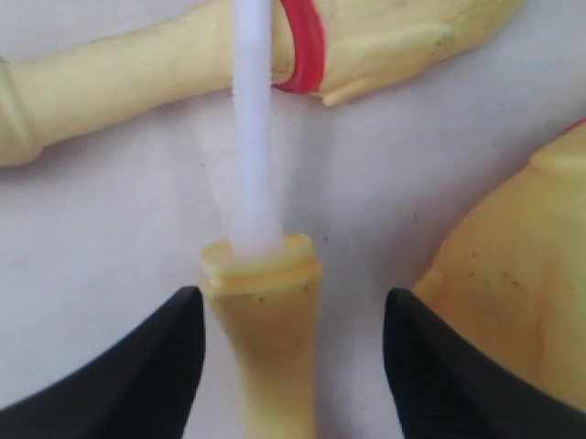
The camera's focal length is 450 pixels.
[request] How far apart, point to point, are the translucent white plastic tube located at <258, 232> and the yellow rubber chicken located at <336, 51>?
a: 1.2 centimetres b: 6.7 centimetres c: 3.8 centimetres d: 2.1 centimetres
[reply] b
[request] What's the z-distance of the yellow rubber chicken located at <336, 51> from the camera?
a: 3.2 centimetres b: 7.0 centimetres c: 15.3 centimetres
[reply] c
